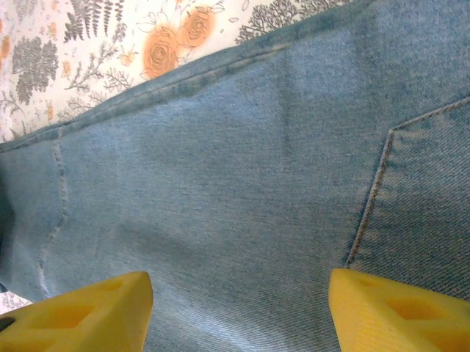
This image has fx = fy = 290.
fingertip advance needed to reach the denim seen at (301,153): 80 mm.
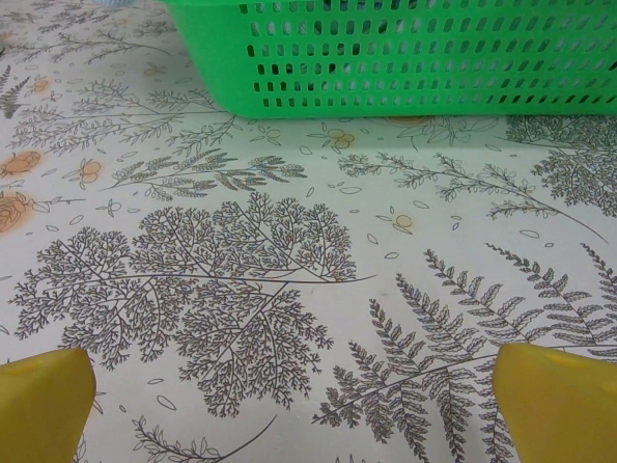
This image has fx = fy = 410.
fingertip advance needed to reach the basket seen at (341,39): 133 mm.
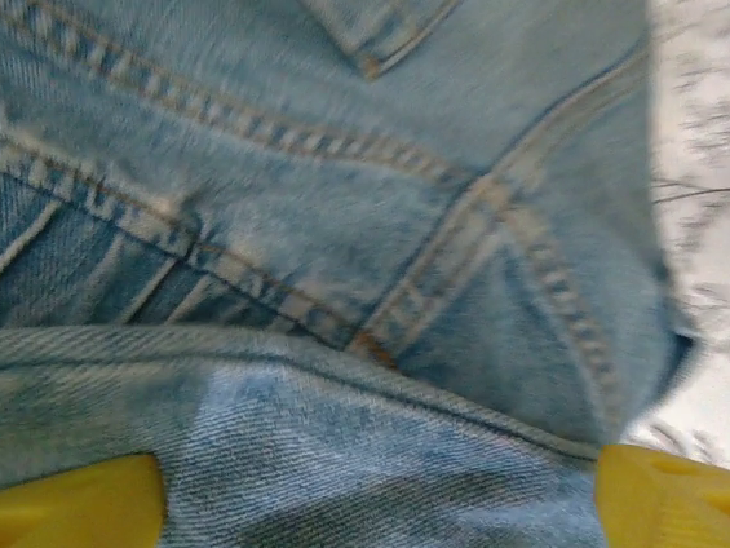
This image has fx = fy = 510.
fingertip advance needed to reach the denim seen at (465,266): 63 mm.
